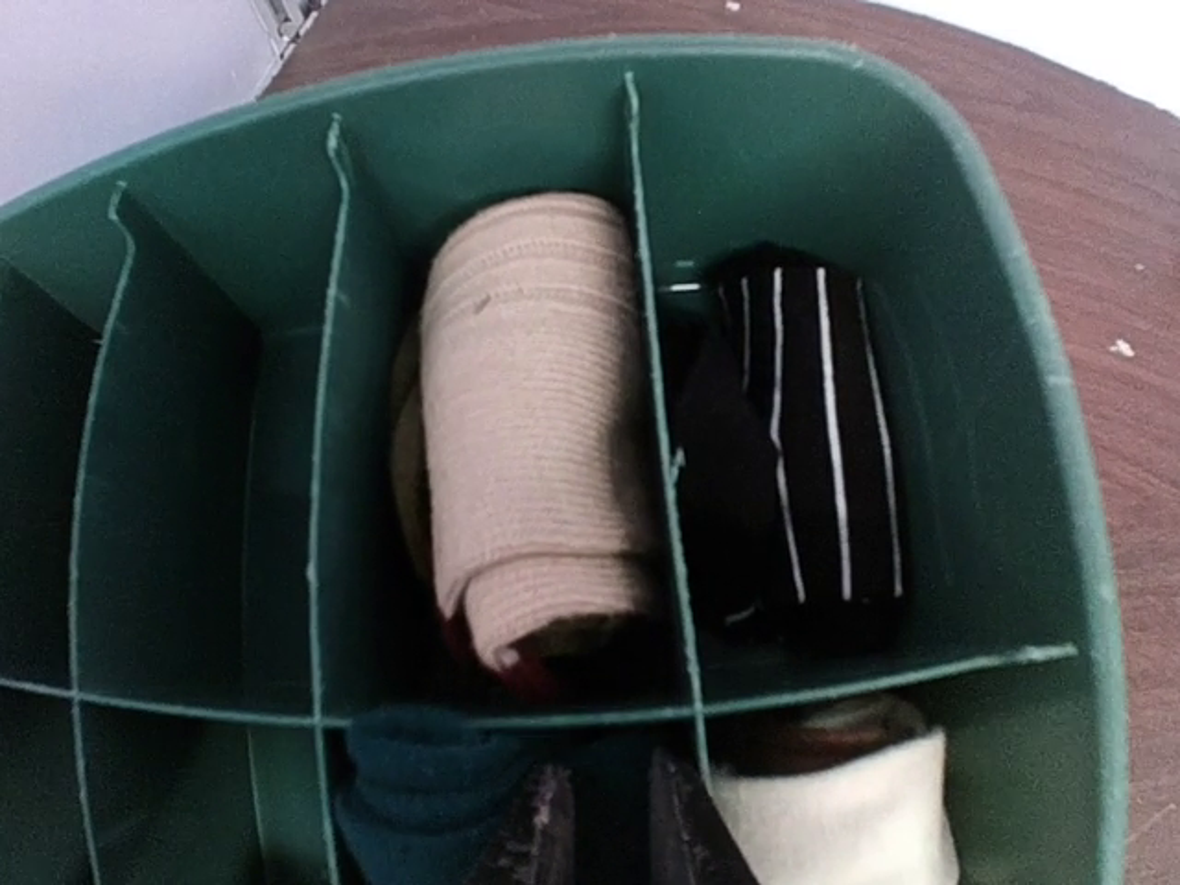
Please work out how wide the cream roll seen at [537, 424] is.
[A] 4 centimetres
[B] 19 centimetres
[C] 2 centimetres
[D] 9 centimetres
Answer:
[A]
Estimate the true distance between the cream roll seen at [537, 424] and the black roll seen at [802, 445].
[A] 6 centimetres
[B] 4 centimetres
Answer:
[A]
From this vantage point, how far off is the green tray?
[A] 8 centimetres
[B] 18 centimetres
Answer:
[A]
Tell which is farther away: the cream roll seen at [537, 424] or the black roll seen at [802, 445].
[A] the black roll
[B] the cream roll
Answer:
[A]
